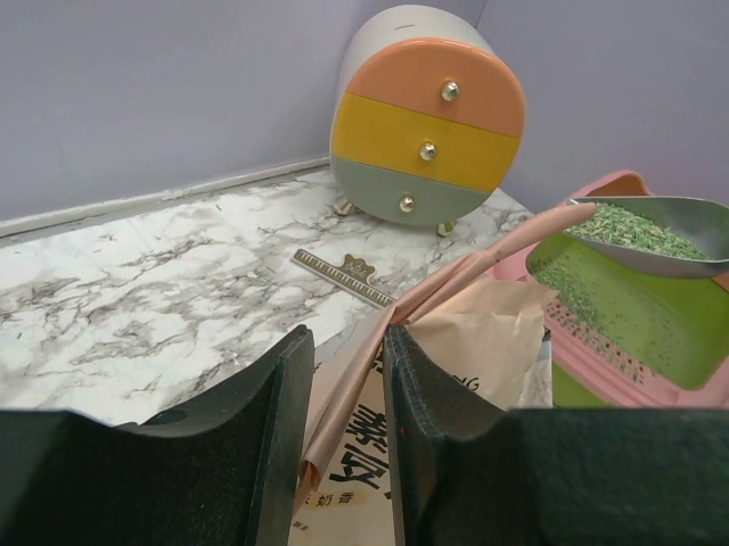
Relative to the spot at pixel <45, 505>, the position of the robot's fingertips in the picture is higher.
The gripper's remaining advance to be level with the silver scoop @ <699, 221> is 0.201m.
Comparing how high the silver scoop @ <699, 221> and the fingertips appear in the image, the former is higher.
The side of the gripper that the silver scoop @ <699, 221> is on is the right.
